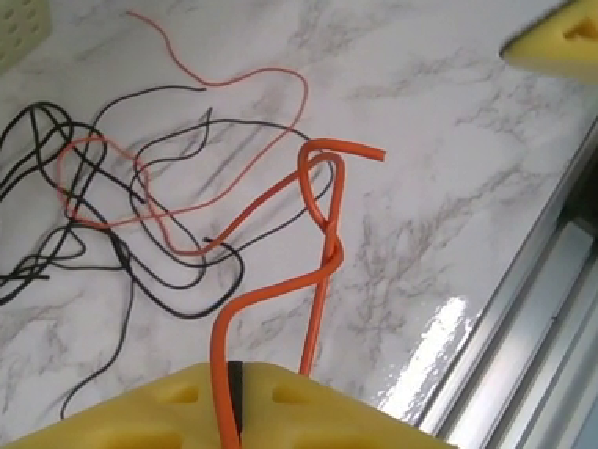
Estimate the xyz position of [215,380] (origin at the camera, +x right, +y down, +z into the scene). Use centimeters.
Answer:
(-1.1, 2.1, 8.1)

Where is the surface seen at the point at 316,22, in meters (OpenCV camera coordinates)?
(0.012, -0.149, 0.454)

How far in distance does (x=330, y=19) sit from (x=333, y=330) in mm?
229

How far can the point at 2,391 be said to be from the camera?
0.330 metres

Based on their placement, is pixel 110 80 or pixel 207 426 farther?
pixel 110 80

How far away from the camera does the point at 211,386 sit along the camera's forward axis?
0.266 ft

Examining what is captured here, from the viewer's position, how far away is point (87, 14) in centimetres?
41.0

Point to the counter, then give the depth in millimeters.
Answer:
[437,87], 463 millimeters

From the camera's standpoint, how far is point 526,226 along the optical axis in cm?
44.6

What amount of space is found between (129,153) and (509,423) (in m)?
0.296

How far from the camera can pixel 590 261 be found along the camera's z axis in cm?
45.2

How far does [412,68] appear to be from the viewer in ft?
1.518

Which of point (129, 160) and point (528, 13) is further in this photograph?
point (528, 13)

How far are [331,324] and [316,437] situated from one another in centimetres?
32.1

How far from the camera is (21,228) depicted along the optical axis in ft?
1.175

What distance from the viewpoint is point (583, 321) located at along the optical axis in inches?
17.15

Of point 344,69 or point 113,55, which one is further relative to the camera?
point 344,69

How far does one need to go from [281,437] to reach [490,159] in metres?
0.415

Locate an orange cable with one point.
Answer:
(361, 153)
